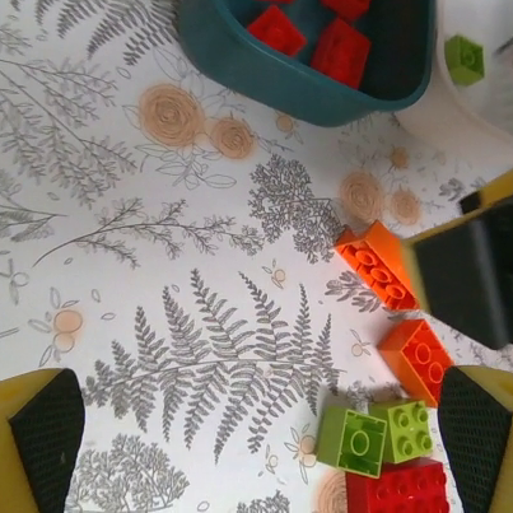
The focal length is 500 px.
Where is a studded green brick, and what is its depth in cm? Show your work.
Pixel: (463, 54)
Edges: (462, 36), (467, 86)
Apparent size = sqrt((467 - 462)**2 + (86 - 36)**2) = 50 px
Actual size ~ 4.1 cm
Depth = focal length * actual size / apparent size = 500 * 4.1 / 50 = 41.0 cm
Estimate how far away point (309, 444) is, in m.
0.289
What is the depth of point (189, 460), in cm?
25.5
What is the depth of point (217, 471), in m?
0.260
